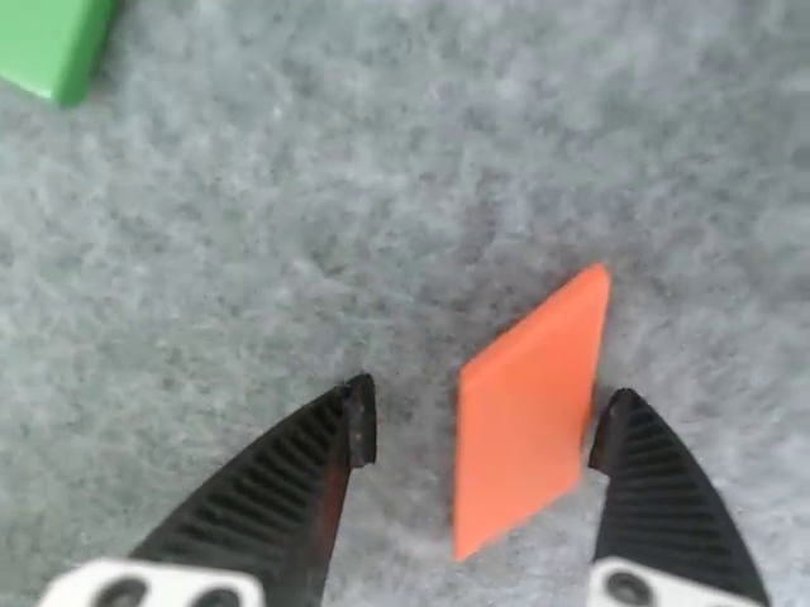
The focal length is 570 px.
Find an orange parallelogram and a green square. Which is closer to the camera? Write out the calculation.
Orange parallelogram: pixel (527, 388), depth ≈ 10.9 cm
Green square: pixel (52, 38), depth ≈ 8.0 cm
Depths: 8.0 < 10.9
Closer: green square
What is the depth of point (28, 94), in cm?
9.0
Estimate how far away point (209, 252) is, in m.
0.102
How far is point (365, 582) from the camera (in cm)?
13.7
